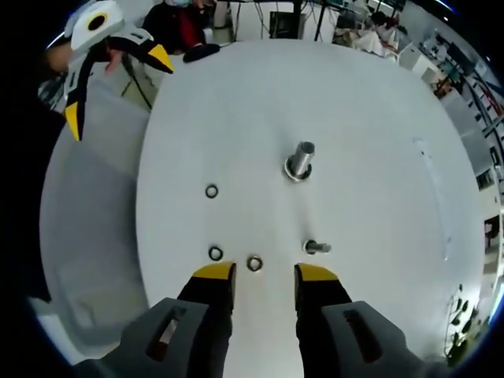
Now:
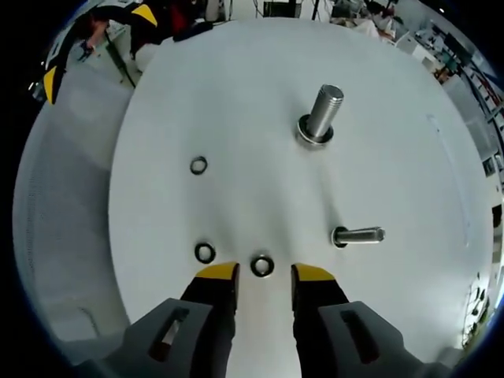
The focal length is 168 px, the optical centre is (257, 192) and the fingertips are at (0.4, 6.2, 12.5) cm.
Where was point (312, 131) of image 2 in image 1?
[294, 171]
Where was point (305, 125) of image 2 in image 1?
[289, 165]
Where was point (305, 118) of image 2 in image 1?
[290, 161]
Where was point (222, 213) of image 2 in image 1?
[228, 227]
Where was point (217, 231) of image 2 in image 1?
[225, 239]
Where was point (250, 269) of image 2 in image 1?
[246, 265]
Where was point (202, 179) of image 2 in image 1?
[214, 201]
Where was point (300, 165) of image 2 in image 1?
[285, 195]
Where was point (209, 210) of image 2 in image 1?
[219, 224]
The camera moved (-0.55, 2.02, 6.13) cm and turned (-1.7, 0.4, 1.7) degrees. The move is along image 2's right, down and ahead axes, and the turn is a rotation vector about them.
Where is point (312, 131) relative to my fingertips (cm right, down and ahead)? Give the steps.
Same point in image 1: (294, 171)
Lens distortion: too large to triangulate
Estimated depth ~ 13.4 cm
Right of the camera ~ 4.7 cm
Down from the camera ~ -5.3 cm
Offset = (right, down, depth) - fingertips = (4.7, -5.3, 13.4) - (0.4, 6.2, 12.5) = (4.3, -11.5, 0.9) cm
Is that point where the fingertips would close? no
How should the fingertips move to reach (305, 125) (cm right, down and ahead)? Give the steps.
Same point in image 1: (289, 165)
Lens distortion: too large to triangulate
Estimated depth ~ 14.1 cm
Right of the camera ~ 4.3 cm
Down from the camera ~ -6.1 cm
Offset = (right, down, depth) - fingertips = (4.3, -6.1, 14.1) - (0.4, 6.2, 12.5) = (3.9, -12.3, 1.6) cm
Is that point where the fingertips would close? no
